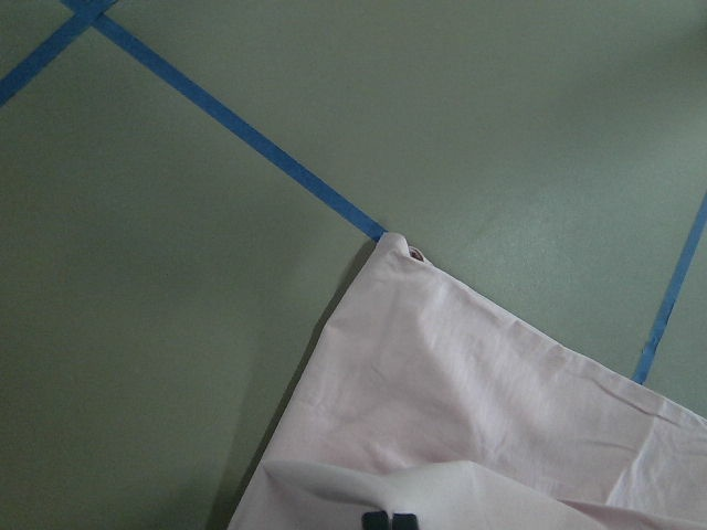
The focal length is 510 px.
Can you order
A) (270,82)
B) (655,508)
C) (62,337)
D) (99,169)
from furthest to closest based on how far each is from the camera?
(655,508)
(270,82)
(99,169)
(62,337)

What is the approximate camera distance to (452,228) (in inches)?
12.64

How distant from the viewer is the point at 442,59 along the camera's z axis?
13.51 inches

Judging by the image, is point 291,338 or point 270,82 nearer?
point 291,338

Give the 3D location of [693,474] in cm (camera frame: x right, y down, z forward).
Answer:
(22.5, 13.7, 33.8)

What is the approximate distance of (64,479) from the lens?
0.237 metres

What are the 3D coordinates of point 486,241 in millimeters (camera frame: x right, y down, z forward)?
(84, -17, 327)

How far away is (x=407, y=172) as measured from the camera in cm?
31.8

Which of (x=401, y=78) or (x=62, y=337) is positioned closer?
(x=62, y=337)

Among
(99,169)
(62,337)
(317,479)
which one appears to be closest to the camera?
(317,479)

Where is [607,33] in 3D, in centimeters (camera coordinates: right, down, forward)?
(19.4, -18.0, 39.2)

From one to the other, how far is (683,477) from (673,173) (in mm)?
215

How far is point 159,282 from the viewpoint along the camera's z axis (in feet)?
0.872

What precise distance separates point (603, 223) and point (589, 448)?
0.151m

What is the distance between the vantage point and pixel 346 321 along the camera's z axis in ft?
0.935

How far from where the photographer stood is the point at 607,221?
0.358 meters

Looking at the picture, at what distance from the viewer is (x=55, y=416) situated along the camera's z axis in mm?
241

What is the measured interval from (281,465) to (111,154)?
0.182 metres

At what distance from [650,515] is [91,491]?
12.71 inches

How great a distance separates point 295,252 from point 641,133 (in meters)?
0.280

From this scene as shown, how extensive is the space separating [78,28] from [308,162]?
0.143 meters

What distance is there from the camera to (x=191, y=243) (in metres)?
0.274

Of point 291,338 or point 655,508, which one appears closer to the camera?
point 291,338
